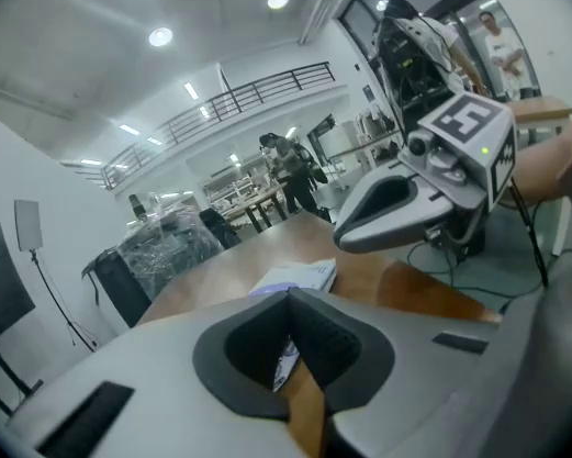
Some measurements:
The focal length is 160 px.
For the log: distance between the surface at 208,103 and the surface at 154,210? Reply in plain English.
Roughly 178.2 inches.

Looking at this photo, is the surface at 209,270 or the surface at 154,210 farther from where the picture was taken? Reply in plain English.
Probably the surface at 154,210.

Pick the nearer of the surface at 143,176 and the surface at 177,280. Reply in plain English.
The surface at 177,280, it seems.

